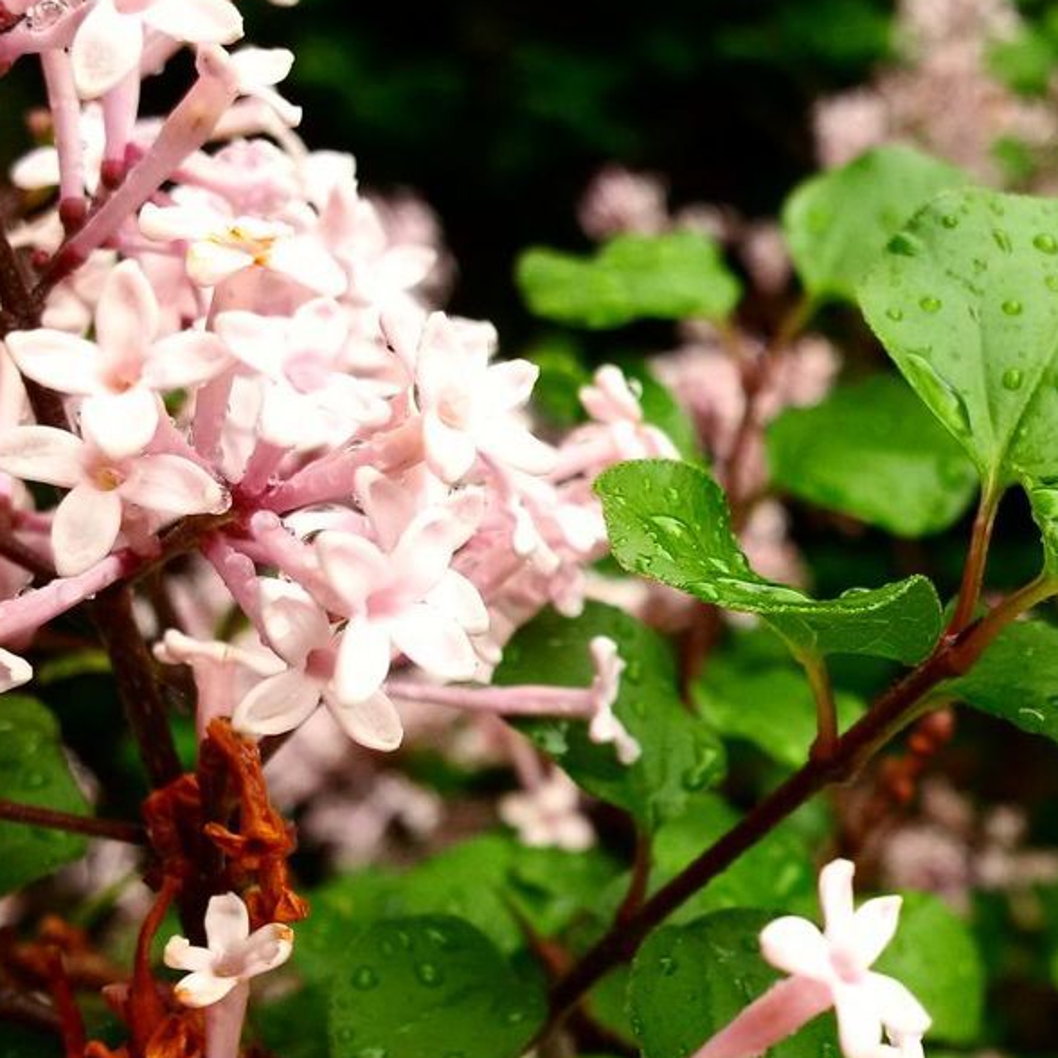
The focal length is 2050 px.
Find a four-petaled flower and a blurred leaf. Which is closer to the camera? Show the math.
Four-petaled flower: pixel (103, 488), depth ≈ 13.7 cm
Blurred leaf: pixel (637, 709), depth ≈ 18.1 cm
Comparison: 13.7 < 18.1
Answer: four-petaled flower
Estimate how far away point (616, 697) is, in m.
0.18
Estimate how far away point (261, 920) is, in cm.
14.5
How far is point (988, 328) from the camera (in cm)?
15.7
